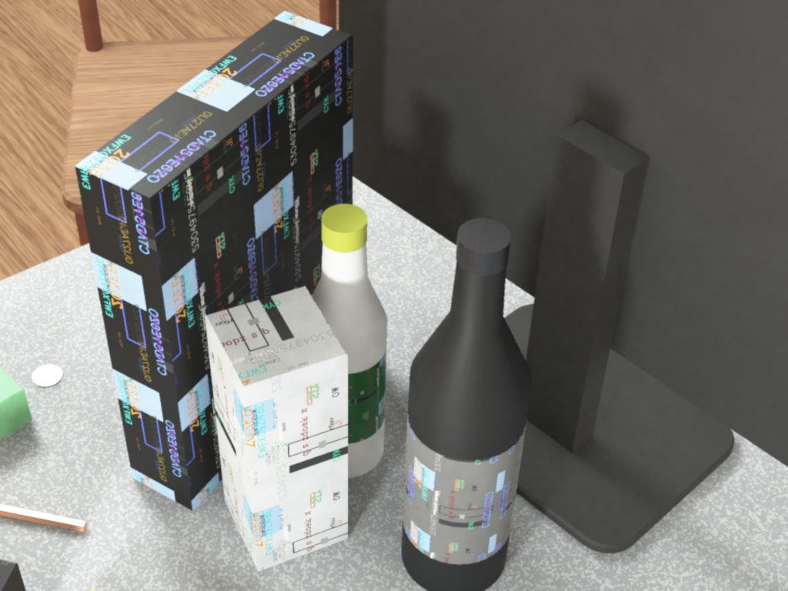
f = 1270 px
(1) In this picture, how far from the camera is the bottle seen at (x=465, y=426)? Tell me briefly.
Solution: Somewhere near 765mm.
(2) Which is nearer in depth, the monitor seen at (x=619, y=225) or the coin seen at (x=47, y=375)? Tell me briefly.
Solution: The monitor is closer.
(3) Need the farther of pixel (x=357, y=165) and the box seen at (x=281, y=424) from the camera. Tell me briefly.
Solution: The farther one is pixel (x=357, y=165).
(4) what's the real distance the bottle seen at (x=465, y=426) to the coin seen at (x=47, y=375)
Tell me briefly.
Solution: About 420mm apart.
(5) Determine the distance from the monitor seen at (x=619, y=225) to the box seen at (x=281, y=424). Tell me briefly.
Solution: About 253mm.
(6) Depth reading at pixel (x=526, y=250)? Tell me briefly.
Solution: It's roughly 940mm from the lens.
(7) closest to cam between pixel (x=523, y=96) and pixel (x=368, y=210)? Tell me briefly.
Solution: Looks like pixel (x=523, y=96).
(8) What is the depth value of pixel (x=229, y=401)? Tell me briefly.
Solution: I'd estimate 819mm.
